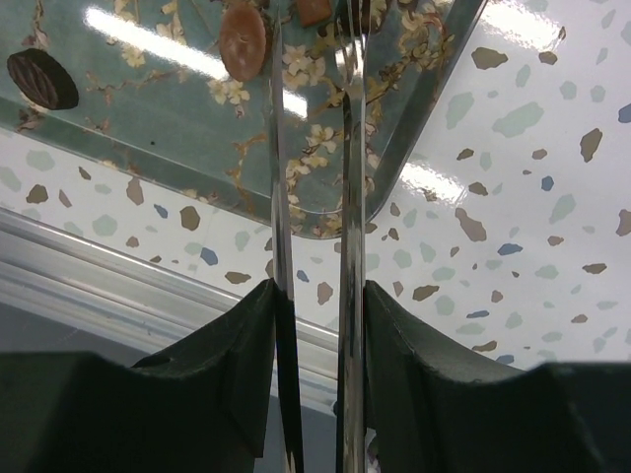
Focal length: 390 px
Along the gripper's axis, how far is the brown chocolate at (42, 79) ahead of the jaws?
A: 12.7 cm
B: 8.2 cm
A
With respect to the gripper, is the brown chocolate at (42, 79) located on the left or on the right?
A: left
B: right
A
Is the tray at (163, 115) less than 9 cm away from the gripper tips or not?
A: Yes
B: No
B
